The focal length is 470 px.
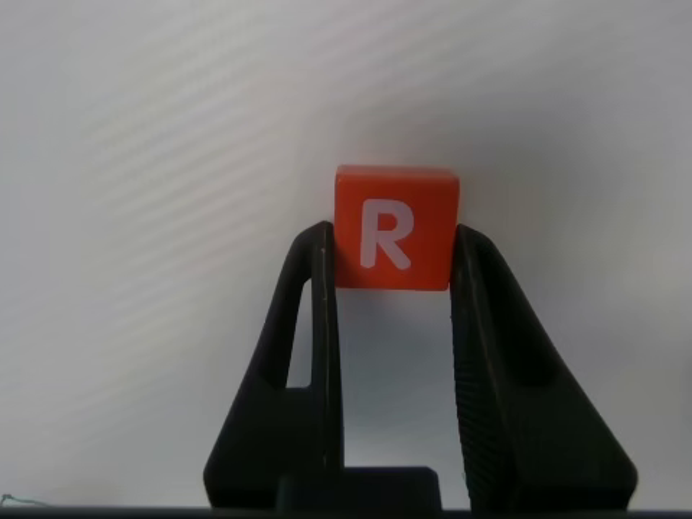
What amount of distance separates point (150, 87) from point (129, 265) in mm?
51

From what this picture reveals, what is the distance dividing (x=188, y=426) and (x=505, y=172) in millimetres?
127

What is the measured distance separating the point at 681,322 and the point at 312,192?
120 mm

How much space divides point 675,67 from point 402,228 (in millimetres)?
82

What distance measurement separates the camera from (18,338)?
0.143 meters

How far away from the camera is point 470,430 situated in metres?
0.090

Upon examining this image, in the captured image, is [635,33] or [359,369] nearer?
[635,33]

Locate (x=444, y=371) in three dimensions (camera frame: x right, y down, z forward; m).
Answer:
(0.031, 0.035, 0.148)

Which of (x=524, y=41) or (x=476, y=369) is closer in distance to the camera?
(x=476, y=369)

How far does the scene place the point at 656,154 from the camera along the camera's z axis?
125 millimetres

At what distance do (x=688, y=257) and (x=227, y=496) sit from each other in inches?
5.51

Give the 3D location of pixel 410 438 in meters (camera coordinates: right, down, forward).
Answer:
(0.022, 0.060, 0.157)

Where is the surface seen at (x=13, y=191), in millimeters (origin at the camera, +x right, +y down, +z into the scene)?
(-92, -19, 128)

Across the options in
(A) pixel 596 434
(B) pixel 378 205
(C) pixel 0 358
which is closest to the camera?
(A) pixel 596 434

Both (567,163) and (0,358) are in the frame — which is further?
(0,358)

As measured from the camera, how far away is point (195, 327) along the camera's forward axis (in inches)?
5.60

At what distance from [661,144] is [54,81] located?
16.0 cm

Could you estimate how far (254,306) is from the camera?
0.459 ft

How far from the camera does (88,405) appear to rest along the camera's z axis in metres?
0.152

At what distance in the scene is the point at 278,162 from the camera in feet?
0.412

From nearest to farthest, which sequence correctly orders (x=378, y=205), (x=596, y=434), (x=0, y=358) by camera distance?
(x=596, y=434)
(x=378, y=205)
(x=0, y=358)

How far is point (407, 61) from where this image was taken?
0.117 meters

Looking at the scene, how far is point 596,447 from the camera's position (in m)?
0.068
